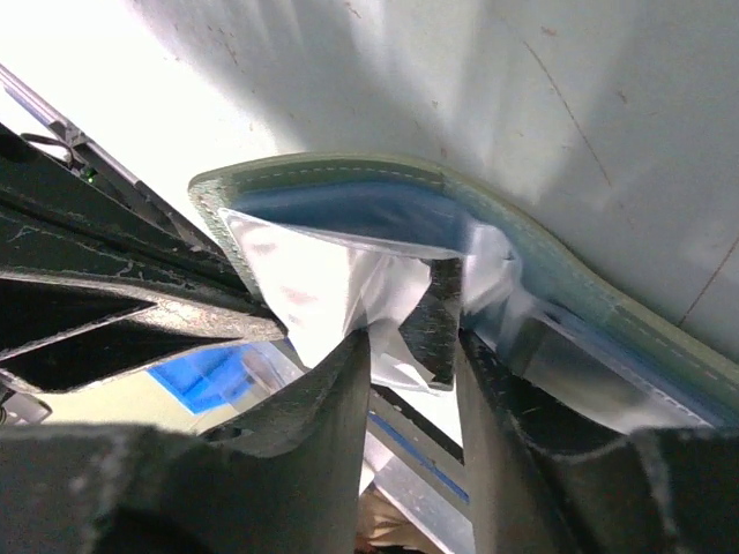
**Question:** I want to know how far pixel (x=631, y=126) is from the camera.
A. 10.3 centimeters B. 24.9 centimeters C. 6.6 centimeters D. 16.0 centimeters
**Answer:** C

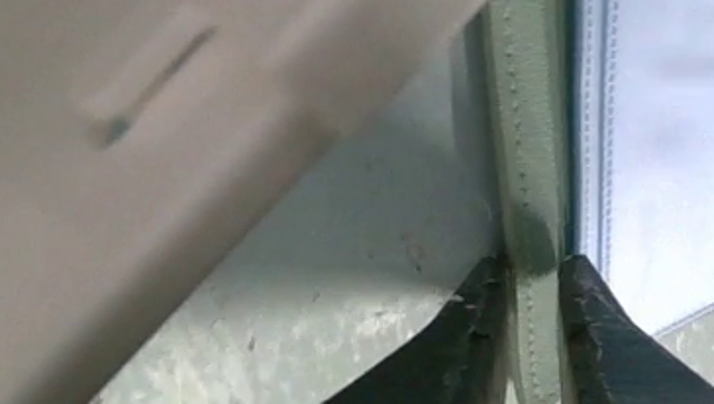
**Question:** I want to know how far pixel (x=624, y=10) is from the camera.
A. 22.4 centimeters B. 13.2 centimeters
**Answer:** B

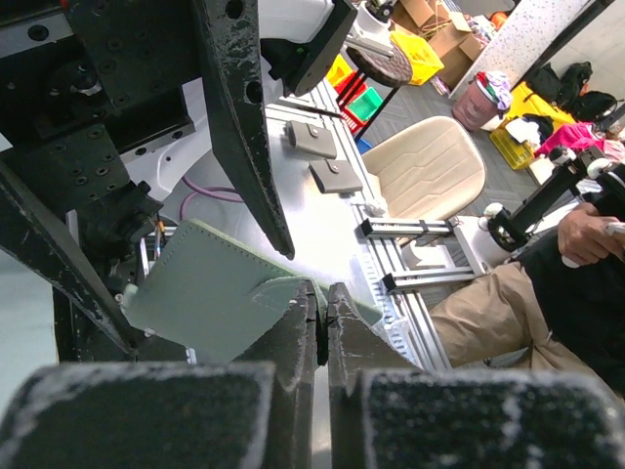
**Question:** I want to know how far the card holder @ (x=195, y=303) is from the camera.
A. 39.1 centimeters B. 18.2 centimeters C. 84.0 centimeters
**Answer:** B

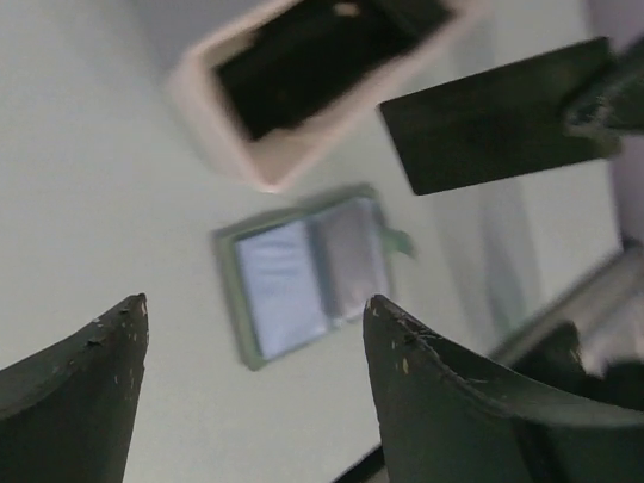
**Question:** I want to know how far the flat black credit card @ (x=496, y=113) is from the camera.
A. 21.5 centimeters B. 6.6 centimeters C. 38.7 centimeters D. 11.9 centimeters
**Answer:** A

